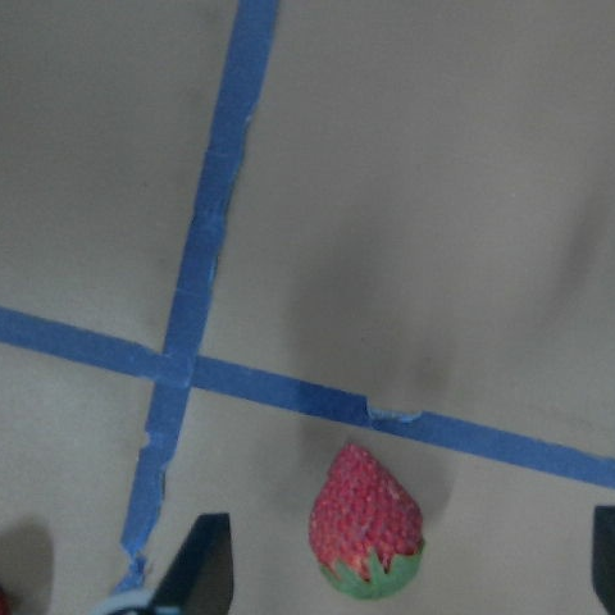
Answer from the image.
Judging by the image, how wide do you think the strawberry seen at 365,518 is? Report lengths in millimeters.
About 32mm
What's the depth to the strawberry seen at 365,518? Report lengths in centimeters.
About 15.3cm
